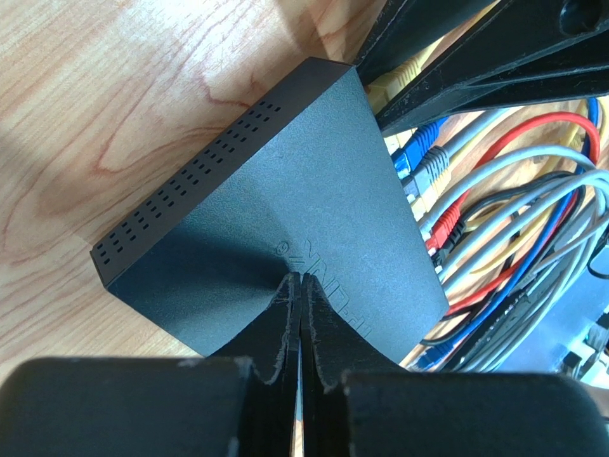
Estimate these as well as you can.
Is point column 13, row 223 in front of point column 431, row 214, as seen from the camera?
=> Yes.
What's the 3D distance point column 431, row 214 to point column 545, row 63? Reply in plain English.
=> About 106 mm apart.
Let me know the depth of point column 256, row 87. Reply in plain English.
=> I'd say 140 mm.
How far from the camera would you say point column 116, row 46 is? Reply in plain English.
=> Depth: 110 mm.
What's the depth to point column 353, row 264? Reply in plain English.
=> Depth: 169 mm.
